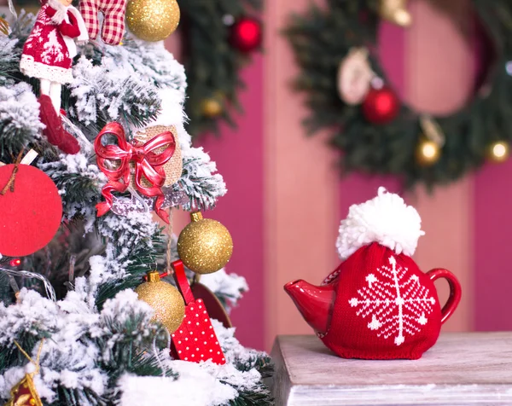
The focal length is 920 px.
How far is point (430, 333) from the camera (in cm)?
108.9
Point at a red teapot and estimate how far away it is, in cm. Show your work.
Pixel: (378, 288)
Edges: (368, 358), (390, 194)
Apparent size = √((390 − 368)² + (358 − 194)²) = 165 px
Real size ≈ 19.6 cm
Depth = focal length × real size ÷ apparent size = 920 × 19.6 ÷ 165 = 109.3 cm
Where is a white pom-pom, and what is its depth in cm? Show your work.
Pixel: (381, 225)
Edges: (340, 232), (421, 219)
Apparent size = √((421 − 340)² + (232 − 219)²) = 82 px
Real size ≈ 10.0 cm
Depth = focal length × real size ÷ apparent size = 920 × 10.0 ÷ 82 = 112.2 cm
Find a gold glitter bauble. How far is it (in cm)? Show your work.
Pixel: (205, 245)
Edges: (194, 212), (213, 271)
Apparent size = √((213 − 194)² + (271 − 212)²) = 62 px
Real size ≈ 7.3 cm
Depth = focal length × real size ÷ apparent size = 920 × 7.3 ÷ 62 = 108.3 cm
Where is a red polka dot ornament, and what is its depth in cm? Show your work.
Pixel: (194, 327)
Edges: (178, 260), (202, 360)
Apparent size = √((202 − 178)² + (360 − 260)²) = 103 px
Real size ≈ 12.2 cm
Depth = focal length × real size ÷ apparent size = 920 × 12.2 ÷ 103 = 109.0 cm
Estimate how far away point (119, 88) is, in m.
1.02
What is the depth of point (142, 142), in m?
1.06
